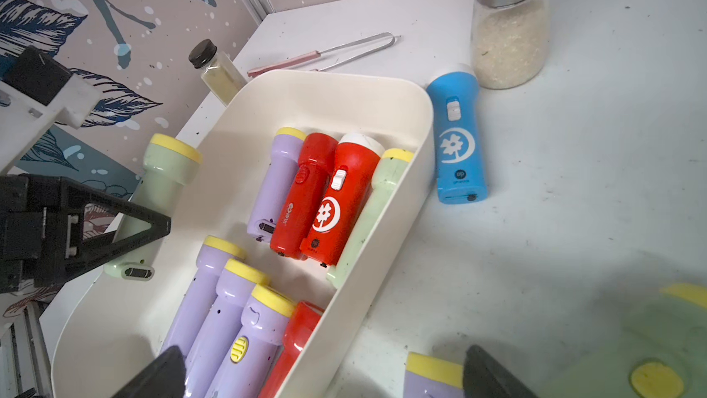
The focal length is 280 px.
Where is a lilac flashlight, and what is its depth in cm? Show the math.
Position in the image: (289, 140)
Opposite edges: (259, 241), (293, 128)
Span in the image = sqrt((293 - 259)^2 + (241 - 128)^2) = 118 px
Actual span: about 12.1 cm
Depth = focal length * actual span / span in the image = 280 * 12.1 / 118 = 28.7 cm
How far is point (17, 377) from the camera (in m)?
0.414
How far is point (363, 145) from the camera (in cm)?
25.6
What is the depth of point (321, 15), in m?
0.519
